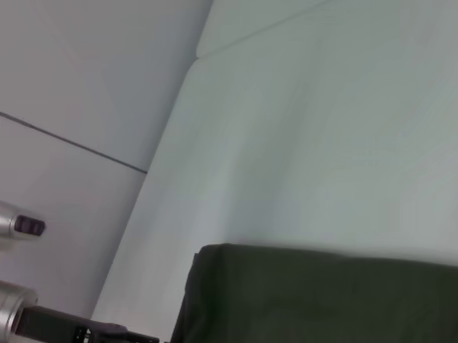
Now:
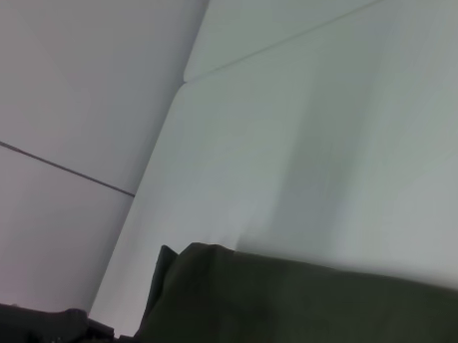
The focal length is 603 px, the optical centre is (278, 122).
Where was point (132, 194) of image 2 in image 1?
[144, 171]
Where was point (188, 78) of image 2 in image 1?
[200, 53]
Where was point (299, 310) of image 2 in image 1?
[309, 285]
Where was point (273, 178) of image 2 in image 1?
[285, 154]
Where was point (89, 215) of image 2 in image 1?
[101, 192]
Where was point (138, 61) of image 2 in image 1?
[150, 37]
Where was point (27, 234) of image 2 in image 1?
[40, 210]
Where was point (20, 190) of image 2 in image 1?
[33, 166]
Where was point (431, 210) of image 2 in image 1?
[446, 184]
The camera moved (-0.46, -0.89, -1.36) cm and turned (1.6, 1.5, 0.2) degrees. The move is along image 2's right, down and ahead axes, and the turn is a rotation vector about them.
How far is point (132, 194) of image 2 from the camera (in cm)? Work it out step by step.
In image 1: (144, 171)
Lens distortion: small
With the camera's turn undone = (144, 171) rotated by (-1.6, -1.5, -0.2) degrees = (127, 189)
Parallax in x = 127 - 132 = -5 px, too small to triangulate
Estimated depth ≈ 98.9 cm
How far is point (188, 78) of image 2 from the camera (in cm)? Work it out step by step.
In image 1: (200, 53)
Lens distortion: small
With the camera's turn undone = (200, 53) rotated by (-1.6, -1.5, -0.2) degrees = (184, 70)
Parallax in y = 70 - 78 = -8 px, too small to triangulate
Estimated depth ≈ 99.2 cm
